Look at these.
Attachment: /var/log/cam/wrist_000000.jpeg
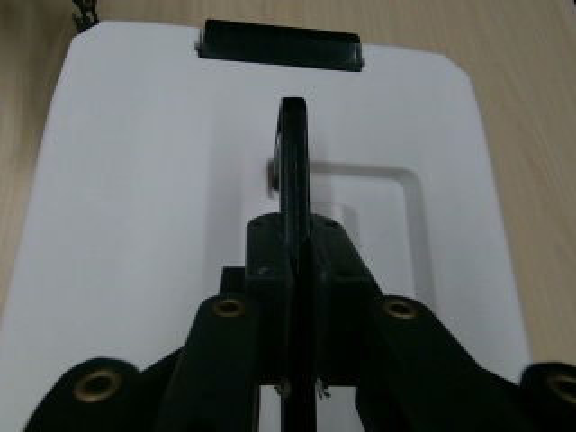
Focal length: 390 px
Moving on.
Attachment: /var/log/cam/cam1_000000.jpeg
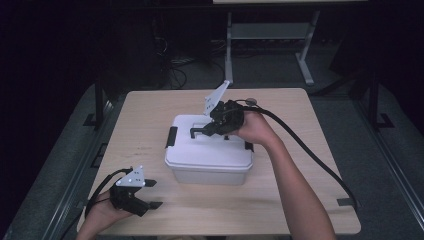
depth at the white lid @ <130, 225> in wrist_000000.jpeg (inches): 4.3
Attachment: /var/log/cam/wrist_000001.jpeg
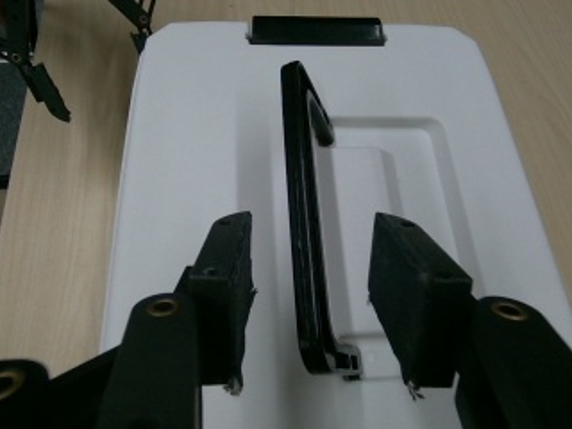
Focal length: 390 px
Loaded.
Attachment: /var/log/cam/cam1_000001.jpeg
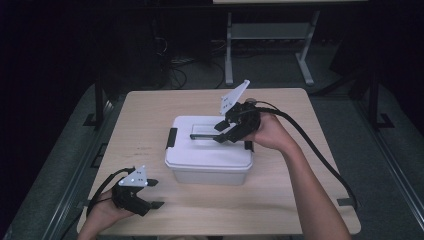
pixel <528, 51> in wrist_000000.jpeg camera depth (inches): 16.5
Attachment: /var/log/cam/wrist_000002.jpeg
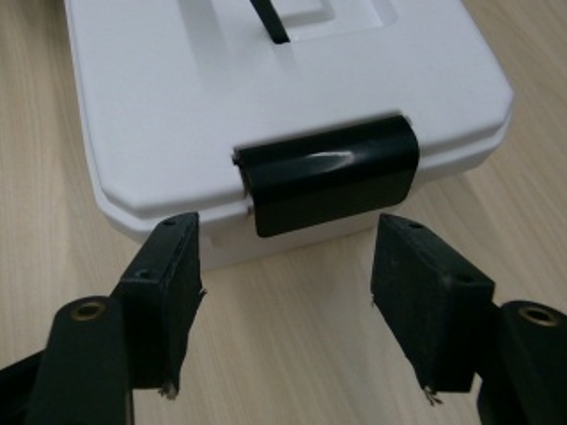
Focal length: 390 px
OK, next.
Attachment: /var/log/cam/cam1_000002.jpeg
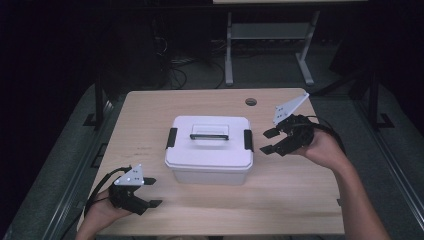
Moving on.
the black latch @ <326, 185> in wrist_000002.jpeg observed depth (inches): 5.8
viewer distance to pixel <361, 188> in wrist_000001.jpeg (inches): 6.8
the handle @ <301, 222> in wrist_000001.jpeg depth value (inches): 5.0
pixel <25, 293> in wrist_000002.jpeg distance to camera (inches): 9.8
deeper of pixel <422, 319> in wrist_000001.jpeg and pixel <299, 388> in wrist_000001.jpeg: pixel <299, 388> in wrist_000001.jpeg
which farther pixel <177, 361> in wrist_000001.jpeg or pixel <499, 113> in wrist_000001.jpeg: pixel <499, 113> in wrist_000001.jpeg
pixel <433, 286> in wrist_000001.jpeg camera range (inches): 2.8
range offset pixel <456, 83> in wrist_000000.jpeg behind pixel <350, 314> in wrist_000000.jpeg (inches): 3.8
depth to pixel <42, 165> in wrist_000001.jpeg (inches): 12.3
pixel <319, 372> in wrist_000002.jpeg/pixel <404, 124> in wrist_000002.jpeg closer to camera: pixel <404, 124> in wrist_000002.jpeg
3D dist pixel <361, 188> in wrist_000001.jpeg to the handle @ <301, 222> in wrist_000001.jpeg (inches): 2.1
